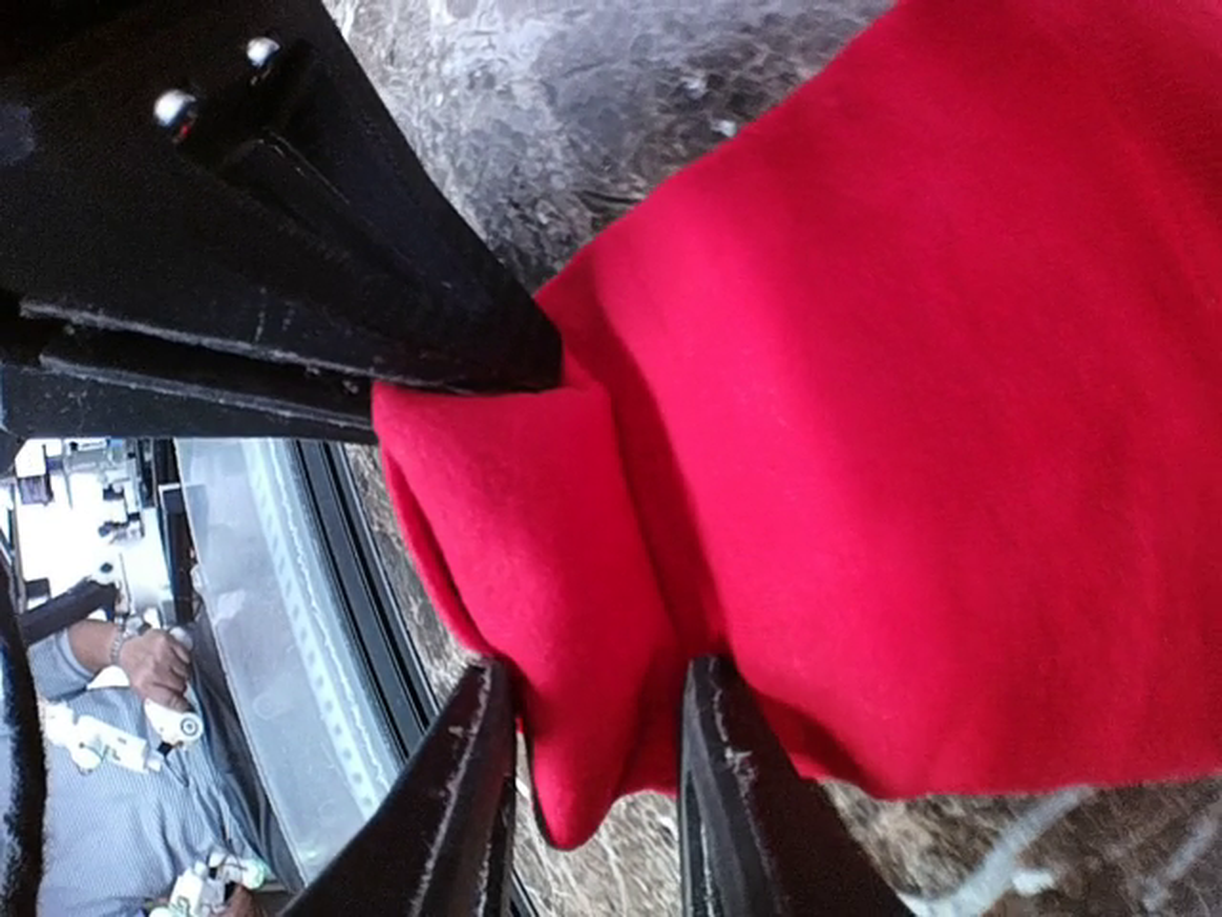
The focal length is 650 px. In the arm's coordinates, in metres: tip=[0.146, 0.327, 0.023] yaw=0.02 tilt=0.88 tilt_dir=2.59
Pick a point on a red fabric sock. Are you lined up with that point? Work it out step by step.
Red fabric sock: at (875, 440)
Spot straight below the gripper: (600, 693)
Gap right in the image ≈ 0.029 m
Gap up in the image ≈ 0.034 m
Image right, in the arm's axes = (cos(yaw), sin(yaw)) = (cos(0.02), sin(0.02)) = (1.000, 0.020)
Image up, in the arm's axes = (-sin(yaw), cos(yaw)) = (-0.020, 1.000)
Move = gap right × image right + gap up × image up = 0.029 × (1.000, 0.020) + 0.034 × (-0.020, 1.000) = (0.028, 0.035) m
Goal = tip + move = (0.146, 0.327) + (0.028, 0.035) = (0.174, 0.362) m
Distance to move = √(0.028² + 0.035²) = 0.045 m
Lined up (within 0.02 m)? 0.045 ≥ 0.02, so no
